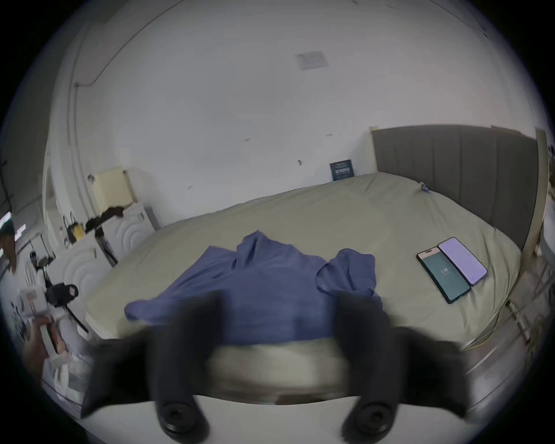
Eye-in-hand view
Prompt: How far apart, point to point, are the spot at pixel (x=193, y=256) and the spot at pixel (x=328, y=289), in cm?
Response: About 60.2 centimetres

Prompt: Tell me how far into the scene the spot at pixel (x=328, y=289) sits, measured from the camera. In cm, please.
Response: About 24.1 centimetres

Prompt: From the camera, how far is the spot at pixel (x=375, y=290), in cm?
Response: About 26.7 centimetres

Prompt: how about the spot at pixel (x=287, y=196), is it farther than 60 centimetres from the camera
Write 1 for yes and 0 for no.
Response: 1

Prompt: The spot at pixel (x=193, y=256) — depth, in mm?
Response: About 642 millimetres

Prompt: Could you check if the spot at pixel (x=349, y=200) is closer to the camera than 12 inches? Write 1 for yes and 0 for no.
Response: 0

